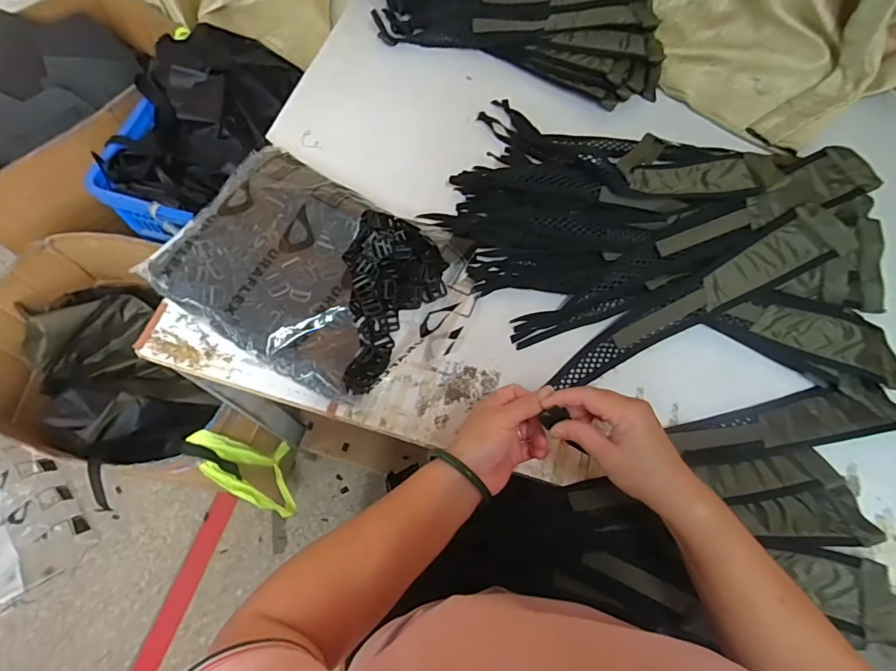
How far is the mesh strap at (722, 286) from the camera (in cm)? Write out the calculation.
Edge pixels: (548, 383), (854, 233)
Real span ≈ 43.1 cm
Span in pixels = √((854 - 548)² + (383 - 233)²) = 341 px
Focal length ≈ 480 px
Depth = focal length × real span / span in pixels = 480 × 43.1 / 341 = 60.7 cm
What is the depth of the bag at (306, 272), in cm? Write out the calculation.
Edge pixels: (215, 197), (431, 335)
Real span ≈ 33.6 cm
Span in pixels = √((431 - 215)² + (335 - 197)²) = 256 px
Depth = focal length × real span / span in pixels = 480 × 33.6 / 256 = 63.0 cm
